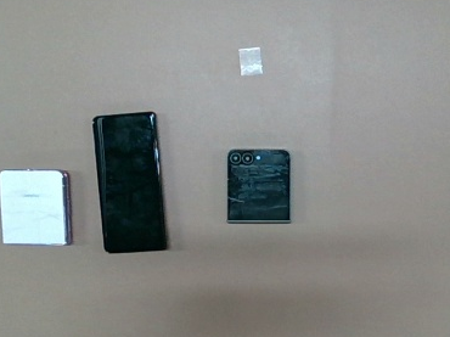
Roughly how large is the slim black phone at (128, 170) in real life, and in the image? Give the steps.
Real size: about 15.4 cm
Edge pixels: (124, 115), (136, 250)
Apparent size = sqrt((136 - 124)^2 + (250 - 115)^2) = 136 px
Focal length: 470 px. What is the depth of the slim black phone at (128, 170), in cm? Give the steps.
Distance = focal length * real size / apparent size = 470 * 15.4 / 136 = 53.2 cm
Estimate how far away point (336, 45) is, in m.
0.53
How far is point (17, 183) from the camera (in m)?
0.53
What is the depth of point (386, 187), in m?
0.54
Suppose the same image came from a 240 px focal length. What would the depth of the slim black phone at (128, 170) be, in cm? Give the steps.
Distance = focal length * real size / apparent size = 240 * 15.4 / 136 = 27.2 cm
